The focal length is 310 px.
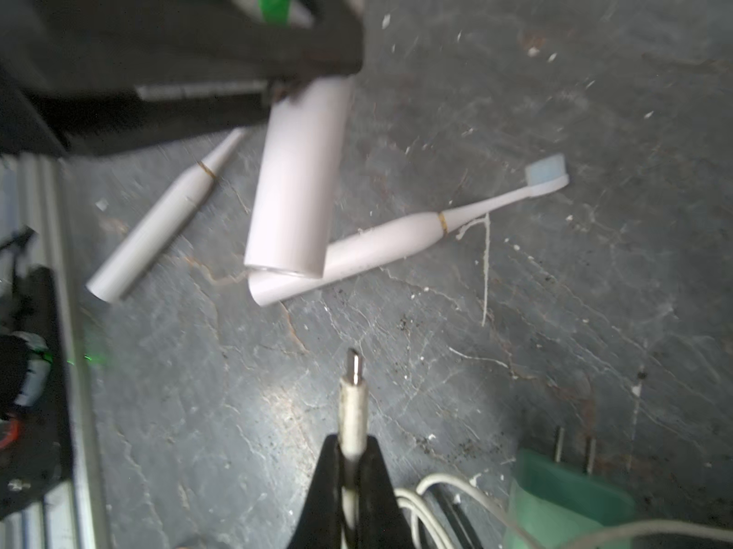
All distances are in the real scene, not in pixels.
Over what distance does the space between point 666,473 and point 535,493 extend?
67mm

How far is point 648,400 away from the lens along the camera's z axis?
16.0cm

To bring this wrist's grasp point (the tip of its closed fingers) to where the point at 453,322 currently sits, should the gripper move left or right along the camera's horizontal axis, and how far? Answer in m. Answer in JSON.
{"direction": "right", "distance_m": 0.057}

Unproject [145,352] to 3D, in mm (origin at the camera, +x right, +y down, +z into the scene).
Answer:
(-180, 59, 242)

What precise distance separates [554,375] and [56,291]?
418 millimetres

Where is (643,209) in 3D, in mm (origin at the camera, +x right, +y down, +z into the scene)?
(159, -35, 185)

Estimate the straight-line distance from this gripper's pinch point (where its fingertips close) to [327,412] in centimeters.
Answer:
10.7

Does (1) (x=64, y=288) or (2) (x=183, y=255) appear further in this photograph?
(1) (x=64, y=288)

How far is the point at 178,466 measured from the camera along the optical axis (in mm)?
209

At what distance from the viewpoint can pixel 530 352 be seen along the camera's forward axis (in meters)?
0.178

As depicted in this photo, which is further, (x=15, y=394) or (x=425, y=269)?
(x=15, y=394)

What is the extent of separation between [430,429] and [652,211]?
17.3 cm

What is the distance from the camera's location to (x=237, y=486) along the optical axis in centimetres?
19.5

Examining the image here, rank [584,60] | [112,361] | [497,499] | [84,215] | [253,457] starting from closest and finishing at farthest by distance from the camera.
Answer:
[497,499], [253,457], [584,60], [112,361], [84,215]

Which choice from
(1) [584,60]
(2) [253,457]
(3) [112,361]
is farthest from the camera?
(3) [112,361]

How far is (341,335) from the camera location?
20.7 centimetres

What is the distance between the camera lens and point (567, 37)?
22.9 cm

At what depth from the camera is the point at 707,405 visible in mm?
154

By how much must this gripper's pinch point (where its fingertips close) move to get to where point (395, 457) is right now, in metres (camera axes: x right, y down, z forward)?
(0.020, 0.048, 0.084)

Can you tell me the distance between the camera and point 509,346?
0.181m

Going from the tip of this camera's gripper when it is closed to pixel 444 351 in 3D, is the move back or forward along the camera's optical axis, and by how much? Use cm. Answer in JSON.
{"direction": "forward", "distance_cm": 9.4}

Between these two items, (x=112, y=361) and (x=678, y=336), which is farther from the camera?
(x=112, y=361)

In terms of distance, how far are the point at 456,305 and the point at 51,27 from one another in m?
0.190

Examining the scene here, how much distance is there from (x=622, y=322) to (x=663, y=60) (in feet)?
0.540

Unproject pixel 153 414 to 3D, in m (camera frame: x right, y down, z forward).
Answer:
(-0.161, 0.098, 0.225)

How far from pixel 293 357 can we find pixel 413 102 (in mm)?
204

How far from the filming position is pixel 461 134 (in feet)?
0.746
